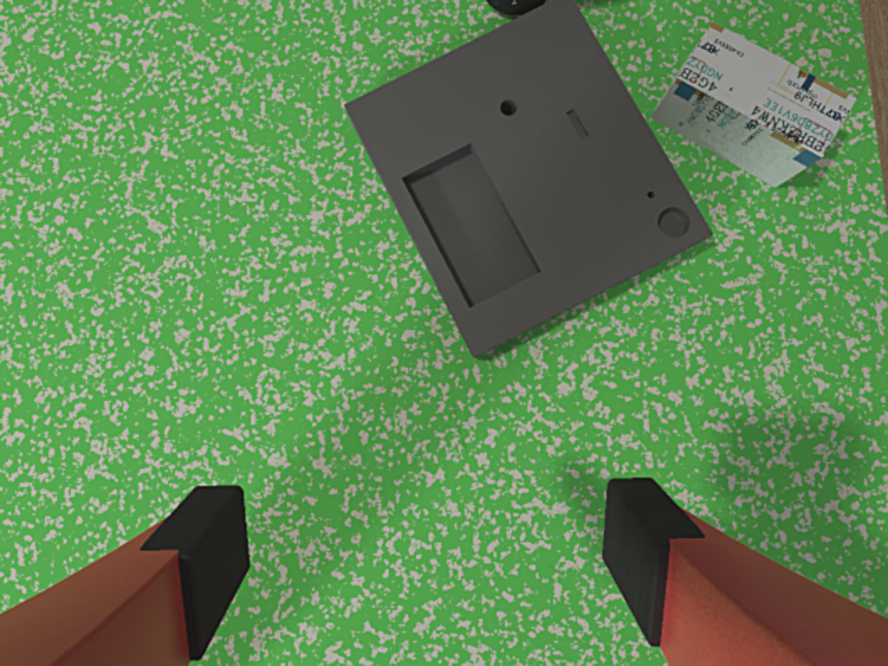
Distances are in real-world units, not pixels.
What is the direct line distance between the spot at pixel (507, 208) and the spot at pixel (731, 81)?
0.159 metres

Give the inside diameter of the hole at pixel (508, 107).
0.012 metres

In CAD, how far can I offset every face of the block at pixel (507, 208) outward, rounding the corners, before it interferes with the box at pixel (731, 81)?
0.017 metres

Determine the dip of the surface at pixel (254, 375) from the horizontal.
0 deg

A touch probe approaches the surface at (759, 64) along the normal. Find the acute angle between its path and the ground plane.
90 deg

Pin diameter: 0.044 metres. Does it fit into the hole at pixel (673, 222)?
no

